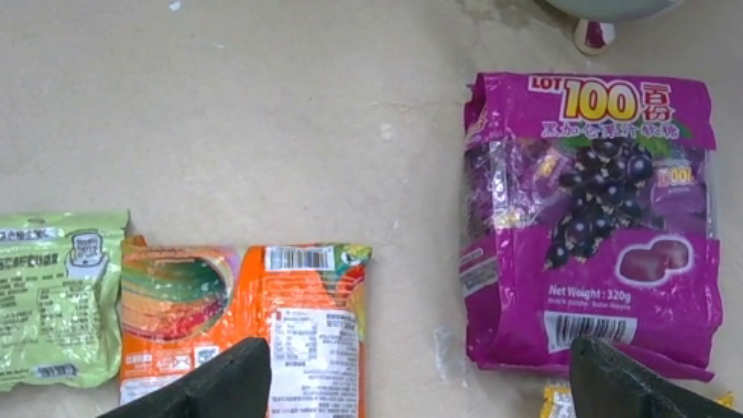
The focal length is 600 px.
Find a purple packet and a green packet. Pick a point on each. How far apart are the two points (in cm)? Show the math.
Purple packet: at (590, 239), depth ≈ 30.5 cm
Green packet: at (29, 277), depth ≈ 30.8 cm
Difference across the image ≈ 29.2 cm
Depth difference = 30.8 - 30.5 = 0.3 cm
Total distance = √(difference across the image² + depth difference²) = √(29.2² + 0.3²) = 29.2 cm
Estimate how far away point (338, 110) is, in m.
0.36
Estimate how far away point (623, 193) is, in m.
0.30
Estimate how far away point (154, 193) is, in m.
0.34
